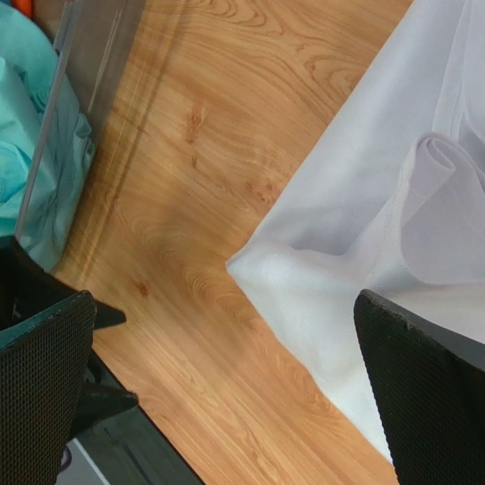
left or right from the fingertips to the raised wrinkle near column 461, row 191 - Right.
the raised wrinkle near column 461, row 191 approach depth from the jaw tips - 8.1 cm.
